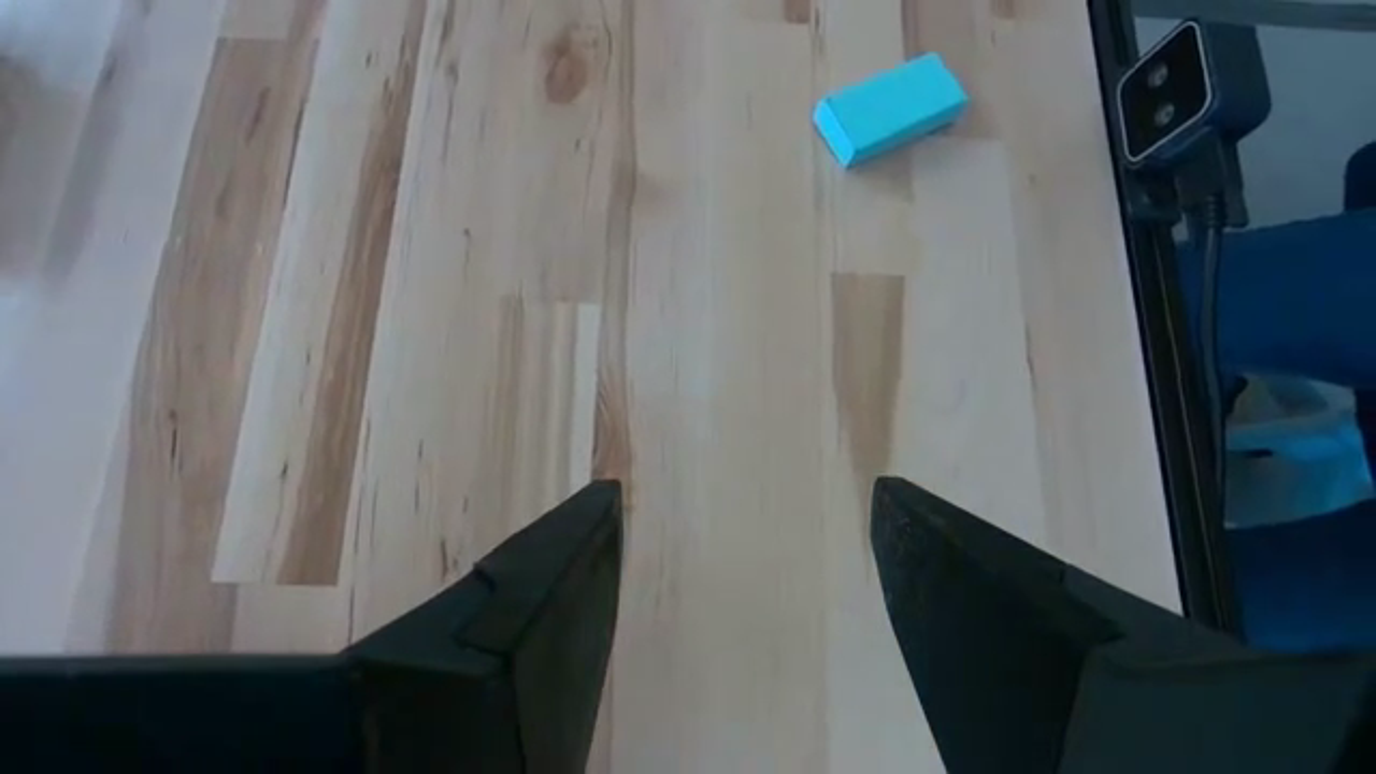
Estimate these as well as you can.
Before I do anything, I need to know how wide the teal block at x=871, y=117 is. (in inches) Around 1.3 in
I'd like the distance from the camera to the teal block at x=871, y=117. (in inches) Around 11.8 in
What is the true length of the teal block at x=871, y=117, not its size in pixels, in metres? Around 0.064 m
